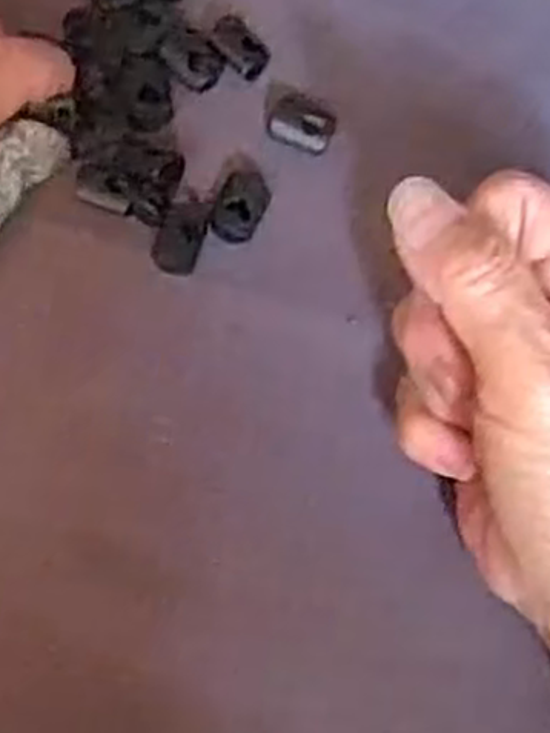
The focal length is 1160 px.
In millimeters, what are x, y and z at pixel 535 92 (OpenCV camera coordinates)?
(86, -91, 408)

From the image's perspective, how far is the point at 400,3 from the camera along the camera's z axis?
41.0cm

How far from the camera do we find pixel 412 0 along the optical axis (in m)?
0.412

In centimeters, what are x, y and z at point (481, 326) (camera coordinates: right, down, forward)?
(4.8, -0.9, 28.1)

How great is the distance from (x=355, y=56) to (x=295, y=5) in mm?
26

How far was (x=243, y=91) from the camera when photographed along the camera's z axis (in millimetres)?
380

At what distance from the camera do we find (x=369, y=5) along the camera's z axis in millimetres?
408

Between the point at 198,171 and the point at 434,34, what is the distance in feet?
0.332

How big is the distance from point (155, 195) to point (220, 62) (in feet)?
0.175

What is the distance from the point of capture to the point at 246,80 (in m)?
0.380

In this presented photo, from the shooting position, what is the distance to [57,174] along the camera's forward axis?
1.144 ft

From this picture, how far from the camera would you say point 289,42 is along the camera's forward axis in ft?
1.288

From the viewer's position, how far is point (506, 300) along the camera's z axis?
277mm

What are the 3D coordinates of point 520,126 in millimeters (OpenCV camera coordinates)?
(80, -79, 401)

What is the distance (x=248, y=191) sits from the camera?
0.363 meters
